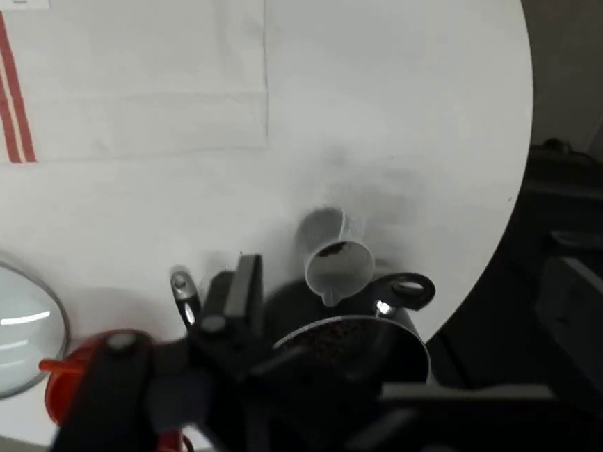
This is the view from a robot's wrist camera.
Input: Which is the more faraway one, point column 64, row 76 or point column 445, row 169? Return JSON.
Output: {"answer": "point column 445, row 169"}
Input: Checking: how far is the red-striped cloth located at column 135, row 55 from my camera right now in cm? No need to be exact. Return JSON.
Output: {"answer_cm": 50}
Input: I want to know how far point column 500, row 162 is from the camera. Measure in cm. No need to be exact. Return JSON.
Output: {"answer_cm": 64}
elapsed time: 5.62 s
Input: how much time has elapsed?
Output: 5.62 s
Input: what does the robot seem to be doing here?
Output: probably scooping or pouring from a cup at a pot
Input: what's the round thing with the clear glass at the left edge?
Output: looks like a pot lid
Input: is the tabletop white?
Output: Yes, the tabletop is white.
